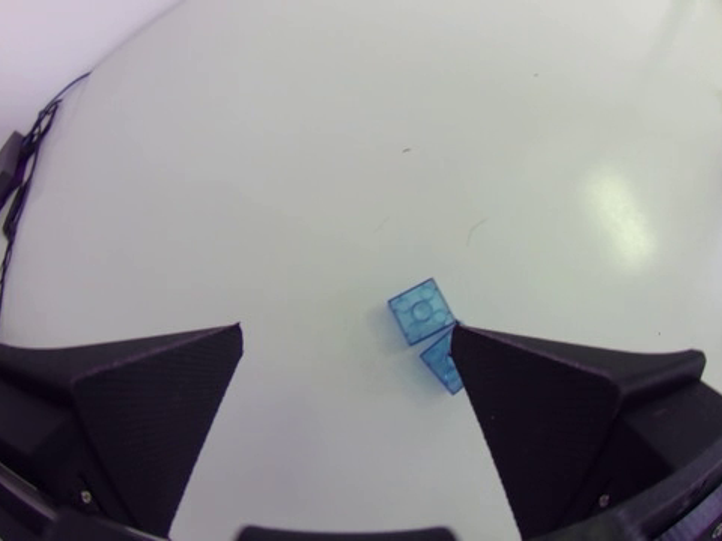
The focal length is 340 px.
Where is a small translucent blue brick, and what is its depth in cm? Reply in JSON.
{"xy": [421, 313], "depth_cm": 19.3}
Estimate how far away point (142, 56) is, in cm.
40.7
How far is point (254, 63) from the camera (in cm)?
32.0
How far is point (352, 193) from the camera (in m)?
0.247
